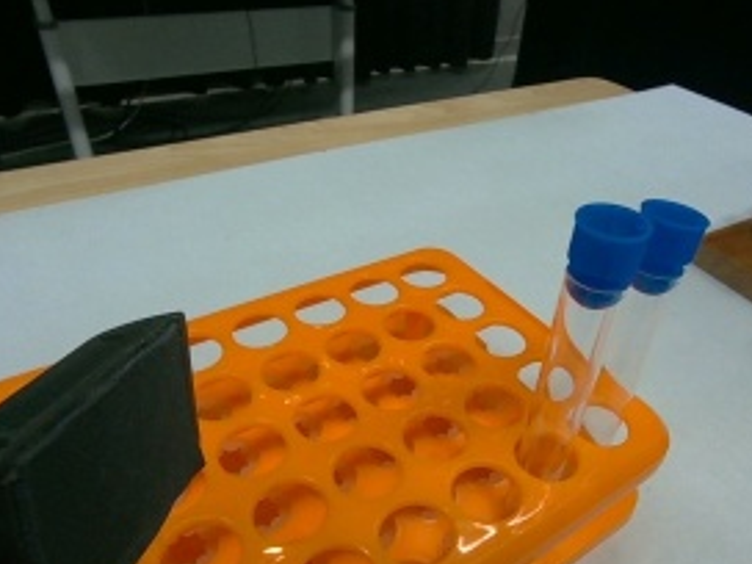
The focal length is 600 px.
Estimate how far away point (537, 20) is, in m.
1.43
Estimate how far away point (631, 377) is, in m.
0.17
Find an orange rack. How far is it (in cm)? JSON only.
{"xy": [363, 529], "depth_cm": 14.7}
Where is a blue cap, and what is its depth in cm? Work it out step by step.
Location: (609, 233)
Edge pixels: (596, 308), (617, 205)
Apparent size = √((617 − 596)² + (308 − 205)²) = 105 px
Actual size ≈ 2.3 cm
Depth = focal length × actual size / apparent size = 600 × 2.3 / 105 = 13.1 cm
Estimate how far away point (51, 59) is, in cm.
137.3
